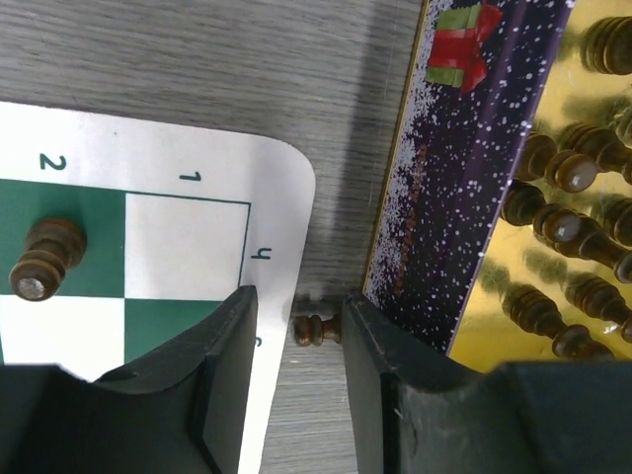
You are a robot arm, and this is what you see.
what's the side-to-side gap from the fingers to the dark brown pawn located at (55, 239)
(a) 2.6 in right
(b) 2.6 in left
(b)
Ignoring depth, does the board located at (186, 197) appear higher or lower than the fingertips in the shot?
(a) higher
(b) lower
(a)
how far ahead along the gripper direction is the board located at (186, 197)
0.5 in.
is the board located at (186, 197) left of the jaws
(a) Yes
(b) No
(a)
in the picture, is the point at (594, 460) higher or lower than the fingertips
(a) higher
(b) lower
(b)
